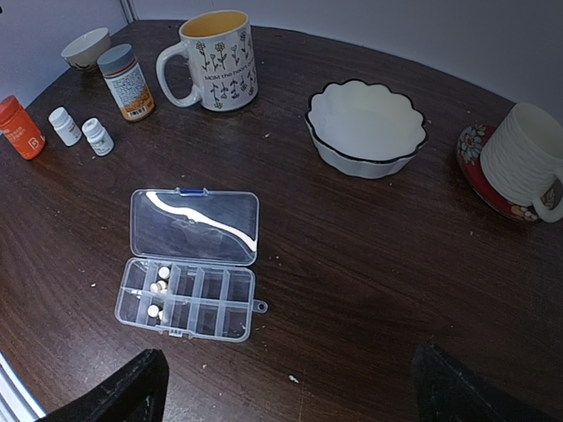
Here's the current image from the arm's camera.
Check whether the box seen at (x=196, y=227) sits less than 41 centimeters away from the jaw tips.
yes

